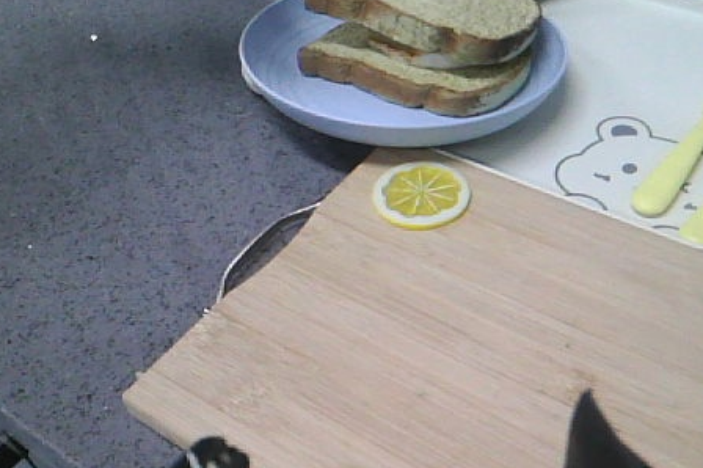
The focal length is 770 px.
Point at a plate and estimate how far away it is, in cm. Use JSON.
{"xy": [267, 51], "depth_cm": 55.7}
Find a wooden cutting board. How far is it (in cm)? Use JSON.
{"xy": [396, 372], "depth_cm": 38.0}
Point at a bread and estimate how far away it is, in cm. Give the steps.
Pixel: (344, 57)
Edges: (298, 53), (518, 87)
Apparent span = sqrt((518 - 298)^2 + (87 - 53)^2) = 223 px
Physical span ≈ 15.5 cm
Depth = focal length * physical span / apparent span = 770 * 15.5 / 223 = 53.5 cm
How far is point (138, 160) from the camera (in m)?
0.525
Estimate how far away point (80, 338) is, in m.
0.424
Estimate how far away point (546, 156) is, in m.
0.507
